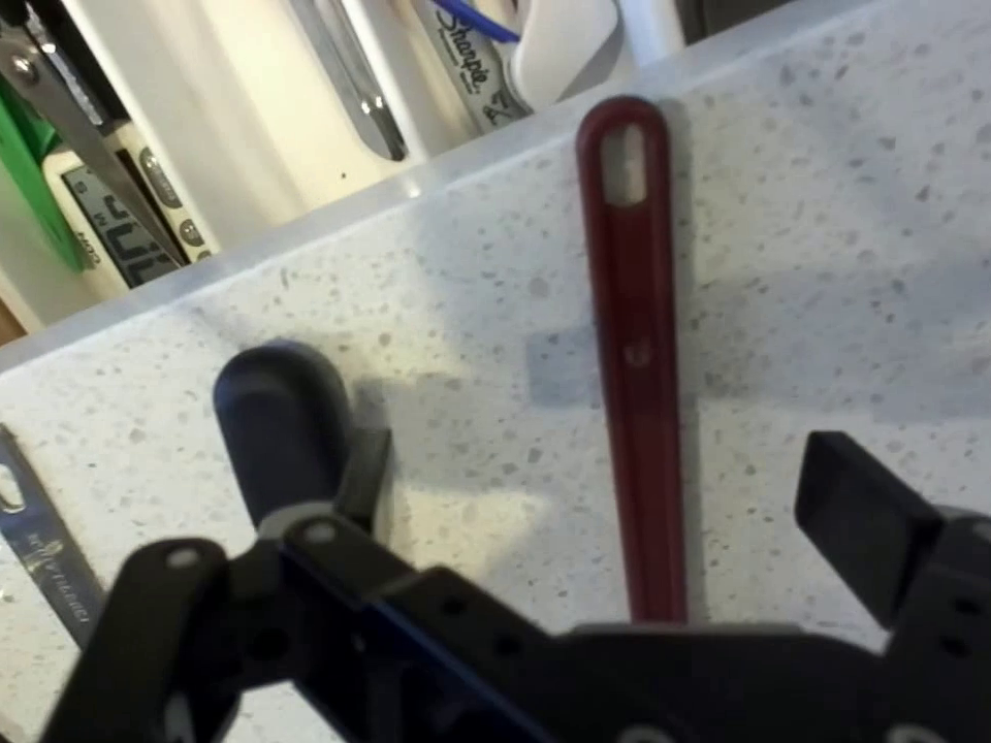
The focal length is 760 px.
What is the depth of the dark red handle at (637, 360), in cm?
18.8
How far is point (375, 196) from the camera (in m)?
0.197
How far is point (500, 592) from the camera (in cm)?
23.5
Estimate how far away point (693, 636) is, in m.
0.095
